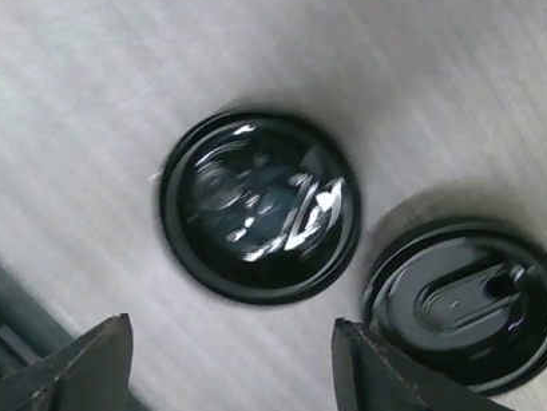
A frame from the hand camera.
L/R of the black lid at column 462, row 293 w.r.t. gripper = Right
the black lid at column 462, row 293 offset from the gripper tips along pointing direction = 2.5in
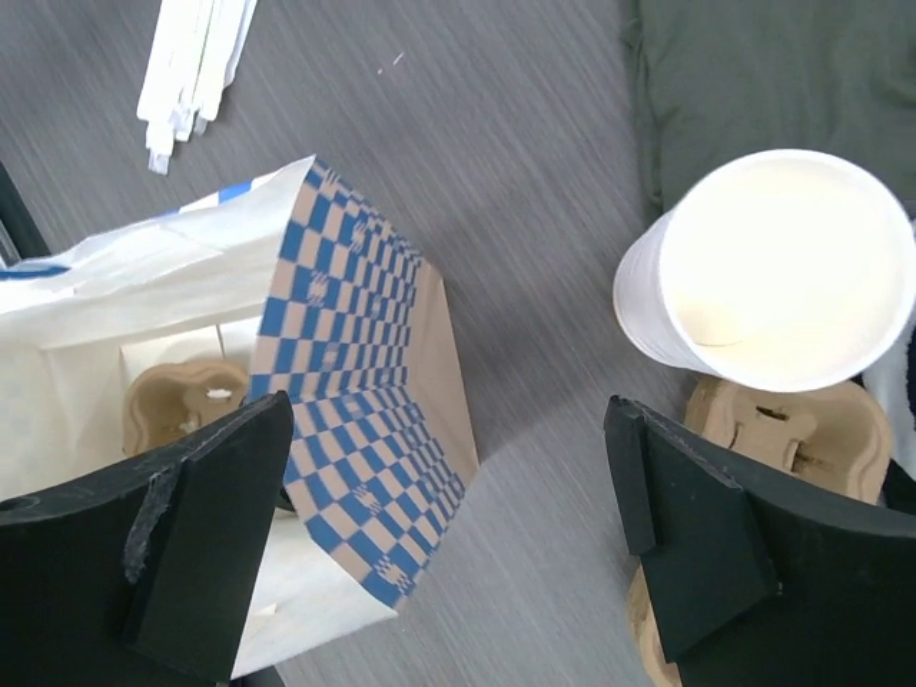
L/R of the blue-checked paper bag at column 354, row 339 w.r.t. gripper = Left
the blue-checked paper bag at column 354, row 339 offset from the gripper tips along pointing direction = 2.8in
